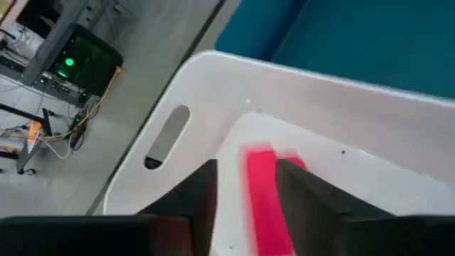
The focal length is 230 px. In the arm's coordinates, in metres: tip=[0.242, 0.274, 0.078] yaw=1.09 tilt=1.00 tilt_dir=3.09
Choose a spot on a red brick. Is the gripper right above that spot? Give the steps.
Red brick: pixel (266, 203)
Going straight down, the gripper lands at: (301, 201)
Gap right in the image ≈ -0.008 m
Gap up in the image ≈ -0.008 m
Image right, in the arm's axes = (cos(yaw), sin(yaw)) = (cos(1.09), sin(1.09)) = (0.462, 0.887)
Image up, in the arm's axes = (-sin(yaw), cos(yaw)) = (-0.887, 0.462)
Move = gap right × image right + gap up × image up = -0.008 × (0.462, 0.887) + (-0.008) × (-0.887, 0.462) = (0.003, -0.011) m
Target = tip + move = (0.242, 0.274) + (0.003, -0.011) = (0.245, 0.263) m
Distance to move = √(0.003² + (-0.011)²) = 0.011 m
Lined up (within 0.02 m)? 0.011 < 0.02, so yes
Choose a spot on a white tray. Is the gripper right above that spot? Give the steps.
White tray: pixel (214, 93)
Going straight down, the gripper lands at: (301, 201)
Gap right in the image ≈ -0.037 m
Gap up in the image ≈ 0.075 m
Image right, in the arm's axes = (cos(yaw), sin(yaw)) = (cos(1.09), sin(1.09)) = (0.462, 0.887)
Image up, in the arm's axes = (-sin(yaw), cos(yaw)) = (-0.887, 0.462)
Move = gap right × image right + gap up × image up = -0.037 × (0.462, 0.887) + 0.075 × (-0.887, 0.462) = (-0.084, 0.002) m
Target = tip + move = (0.242, 0.274) + (-0.084, 0.002) = (0.158, 0.276) m
Distance to move = √((-0.084)² + 0.002²) = 0.084 m
Lined up (within 0.02 m)? 0.084 ≥ 0.02, so no
